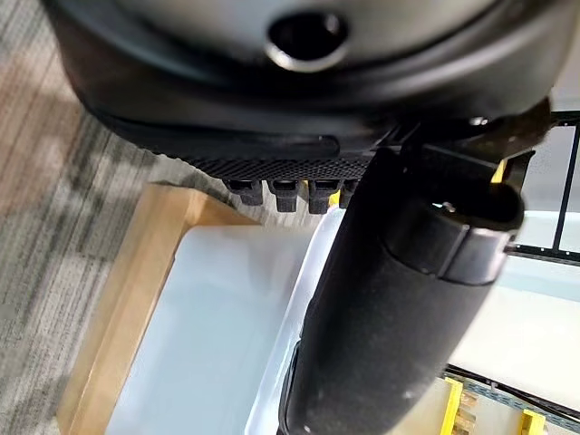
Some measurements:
Find the real distance, not the image one, between the surface at column 66, row 188 and the surface at column 344, row 307. Measure in m. Leave out the unit.
Answer: 0.570
Can you measure the surface at column 239, row 178 to the surface at column 206, row 239? Measure in m. Leave out the unit.
Answer: 0.341
Give the depth of the surface at column 344, row 147 relative to the camera. Measure in m. Leave out the unit.
Answer: 0.062
The surface at column 344, row 147 to the surface at column 357, row 197, how far? Measure in m. Leave out the unit.
Answer: 0.016
